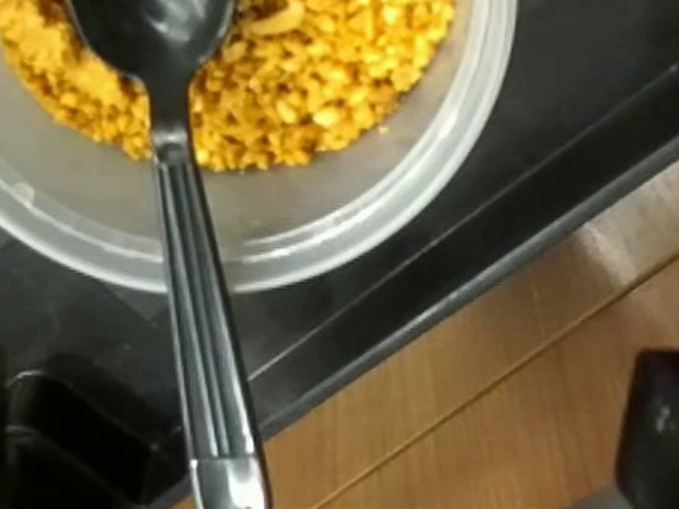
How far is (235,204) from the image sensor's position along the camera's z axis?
0.257 m

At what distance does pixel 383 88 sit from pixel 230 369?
6.6 centimetres

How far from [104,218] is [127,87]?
30 millimetres

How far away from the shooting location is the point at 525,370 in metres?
0.430

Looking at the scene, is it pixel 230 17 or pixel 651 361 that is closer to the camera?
pixel 651 361

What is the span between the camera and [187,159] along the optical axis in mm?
227

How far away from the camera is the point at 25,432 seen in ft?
0.932

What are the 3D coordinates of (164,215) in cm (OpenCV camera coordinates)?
(-3.5, -0.8, 22.8)

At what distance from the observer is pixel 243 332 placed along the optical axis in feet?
0.960

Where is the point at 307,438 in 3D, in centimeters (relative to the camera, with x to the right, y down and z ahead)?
(-1.5, 8.4, 52.4)

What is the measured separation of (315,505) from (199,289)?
0.269 metres

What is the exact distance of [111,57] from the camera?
0.746 ft

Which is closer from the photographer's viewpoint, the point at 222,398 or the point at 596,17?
the point at 222,398

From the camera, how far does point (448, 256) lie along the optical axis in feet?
0.883

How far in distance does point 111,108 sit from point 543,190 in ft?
0.319

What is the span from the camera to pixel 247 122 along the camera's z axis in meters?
0.253

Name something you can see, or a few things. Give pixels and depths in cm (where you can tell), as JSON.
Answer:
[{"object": "clear tub", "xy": [50, 187]}, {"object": "black spoon", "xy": [182, 187], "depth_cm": 22.6}]

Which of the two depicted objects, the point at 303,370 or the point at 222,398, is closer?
the point at 222,398
